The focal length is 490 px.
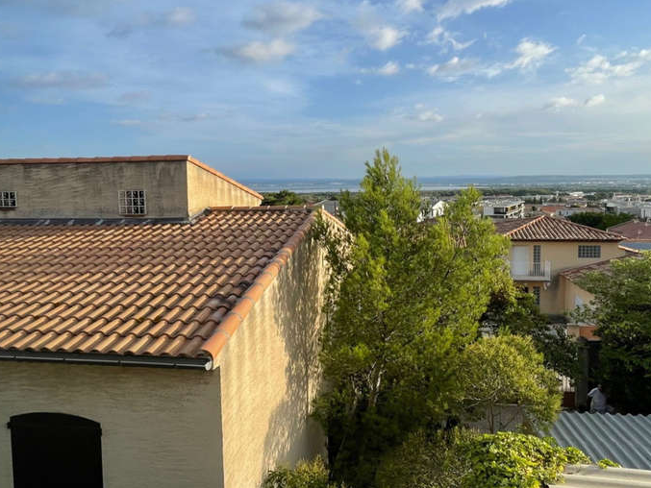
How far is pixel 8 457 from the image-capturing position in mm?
6744

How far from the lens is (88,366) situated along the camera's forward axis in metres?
6.17

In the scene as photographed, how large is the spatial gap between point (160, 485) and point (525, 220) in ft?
104

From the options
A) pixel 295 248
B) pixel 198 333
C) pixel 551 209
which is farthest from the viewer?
pixel 551 209

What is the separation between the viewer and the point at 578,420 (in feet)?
32.4

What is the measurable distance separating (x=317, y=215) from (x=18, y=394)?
5.45 meters

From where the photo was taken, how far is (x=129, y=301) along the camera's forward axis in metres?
6.93

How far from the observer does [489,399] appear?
8.92 metres

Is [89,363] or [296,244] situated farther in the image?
[296,244]

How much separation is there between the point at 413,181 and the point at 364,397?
14.5 ft

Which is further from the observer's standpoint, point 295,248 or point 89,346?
point 295,248

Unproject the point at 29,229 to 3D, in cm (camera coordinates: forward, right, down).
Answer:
(1060, -598, -36)

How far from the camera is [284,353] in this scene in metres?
8.26

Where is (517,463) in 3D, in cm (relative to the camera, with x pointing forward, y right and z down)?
(582, 227, 254)

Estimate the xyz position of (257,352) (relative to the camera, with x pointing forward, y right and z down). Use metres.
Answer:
(7.08, -0.91, 1.47)

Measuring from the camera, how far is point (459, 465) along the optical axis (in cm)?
795

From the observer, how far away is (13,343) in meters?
6.19

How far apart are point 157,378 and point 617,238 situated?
95.0 feet

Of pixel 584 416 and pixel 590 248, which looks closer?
pixel 584 416

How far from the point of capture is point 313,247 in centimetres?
970

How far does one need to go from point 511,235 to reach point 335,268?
21.2 metres

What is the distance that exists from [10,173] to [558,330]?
16.3 meters

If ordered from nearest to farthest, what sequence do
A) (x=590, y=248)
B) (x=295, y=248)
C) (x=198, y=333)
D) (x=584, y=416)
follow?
(x=198, y=333) → (x=295, y=248) → (x=584, y=416) → (x=590, y=248)
